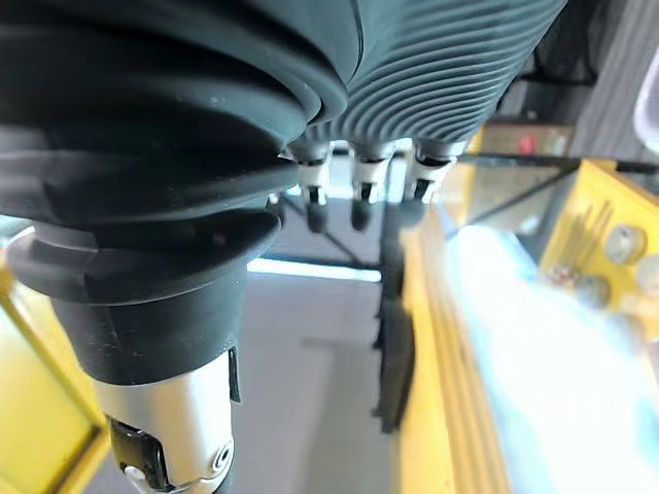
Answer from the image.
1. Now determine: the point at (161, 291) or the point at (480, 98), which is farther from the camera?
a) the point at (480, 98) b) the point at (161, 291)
a)
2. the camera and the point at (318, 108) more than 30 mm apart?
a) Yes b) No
a)
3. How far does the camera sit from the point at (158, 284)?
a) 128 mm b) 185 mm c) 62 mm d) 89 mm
c)
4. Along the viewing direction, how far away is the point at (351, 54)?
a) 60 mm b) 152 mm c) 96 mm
a)
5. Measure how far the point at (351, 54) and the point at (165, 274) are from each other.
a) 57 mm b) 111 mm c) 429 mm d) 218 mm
a)
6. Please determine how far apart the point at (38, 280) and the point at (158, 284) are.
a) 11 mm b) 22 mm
b)
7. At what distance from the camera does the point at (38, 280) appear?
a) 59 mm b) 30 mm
a)
